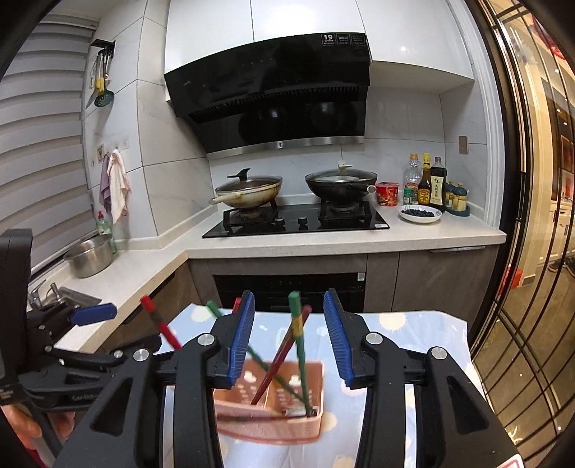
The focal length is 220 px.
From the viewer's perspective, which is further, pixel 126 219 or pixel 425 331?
pixel 126 219

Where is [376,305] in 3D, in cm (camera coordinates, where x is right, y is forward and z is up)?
(34.4, 80.7, -24.6)

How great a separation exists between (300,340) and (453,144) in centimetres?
131.7

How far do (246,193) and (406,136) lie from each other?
944 mm

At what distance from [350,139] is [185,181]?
2.891 ft

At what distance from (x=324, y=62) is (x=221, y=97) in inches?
18.00

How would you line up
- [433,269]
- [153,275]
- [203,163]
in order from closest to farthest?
[153,275] → [433,269] → [203,163]

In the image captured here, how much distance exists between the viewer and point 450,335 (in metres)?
0.354

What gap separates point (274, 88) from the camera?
75.7 centimetres

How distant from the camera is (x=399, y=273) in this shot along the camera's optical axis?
0.736 m

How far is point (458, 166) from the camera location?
90.2 centimetres

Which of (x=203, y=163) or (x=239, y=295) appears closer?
(x=239, y=295)

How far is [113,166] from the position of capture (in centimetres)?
68.2

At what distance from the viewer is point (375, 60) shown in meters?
0.606

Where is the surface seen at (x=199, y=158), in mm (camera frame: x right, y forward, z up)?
(-514, 1144, 479)

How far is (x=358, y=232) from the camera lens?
785 millimetres

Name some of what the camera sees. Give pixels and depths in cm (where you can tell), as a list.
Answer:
- basket [270,424]: 19.2 cm
- chopsticks [298,345]

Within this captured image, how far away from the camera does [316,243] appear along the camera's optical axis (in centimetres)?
73.0
